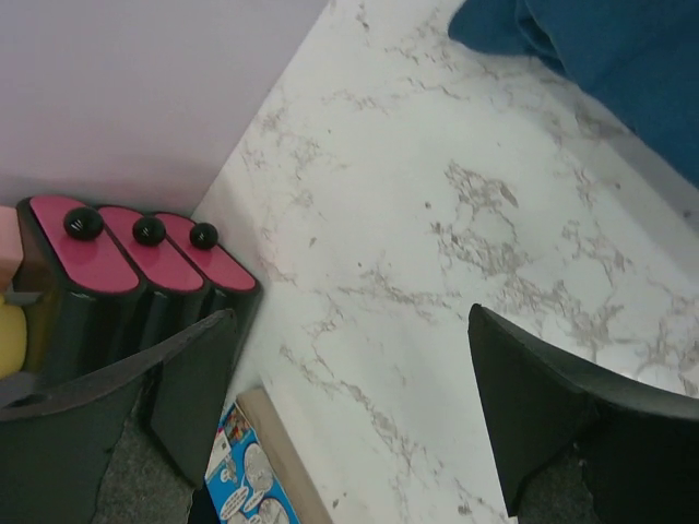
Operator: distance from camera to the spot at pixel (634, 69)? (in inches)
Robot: 8.4 inches
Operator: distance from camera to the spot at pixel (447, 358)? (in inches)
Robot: 12.3 inches
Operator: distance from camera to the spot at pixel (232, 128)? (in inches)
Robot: 18.5 inches
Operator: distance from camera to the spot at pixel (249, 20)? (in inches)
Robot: 15.2 inches
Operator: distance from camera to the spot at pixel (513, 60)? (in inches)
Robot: 11.4 inches
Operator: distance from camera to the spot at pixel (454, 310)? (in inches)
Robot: 12.2 inches
